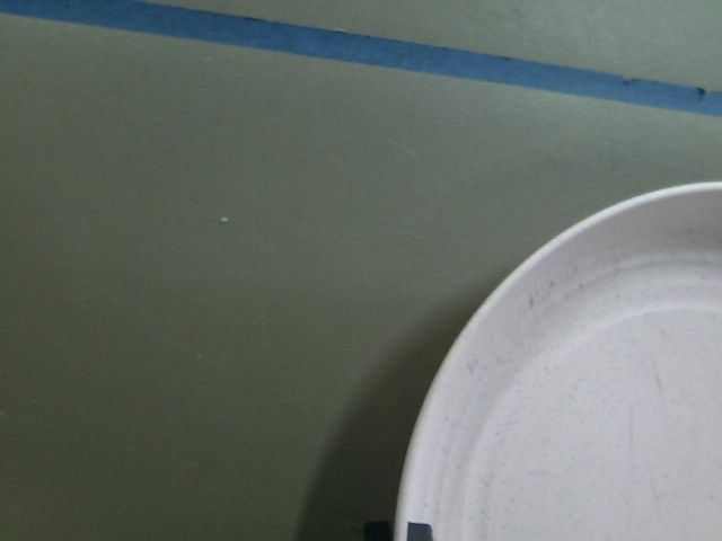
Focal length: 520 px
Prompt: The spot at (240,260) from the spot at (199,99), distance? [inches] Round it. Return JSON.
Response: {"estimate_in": 2}

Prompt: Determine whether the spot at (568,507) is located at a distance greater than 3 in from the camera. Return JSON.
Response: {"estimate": true}

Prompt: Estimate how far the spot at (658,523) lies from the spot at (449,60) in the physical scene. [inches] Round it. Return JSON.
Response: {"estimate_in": 7}

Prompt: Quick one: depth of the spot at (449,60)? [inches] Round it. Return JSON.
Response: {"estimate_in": 7}

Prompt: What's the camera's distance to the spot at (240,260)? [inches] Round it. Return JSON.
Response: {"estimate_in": 7}

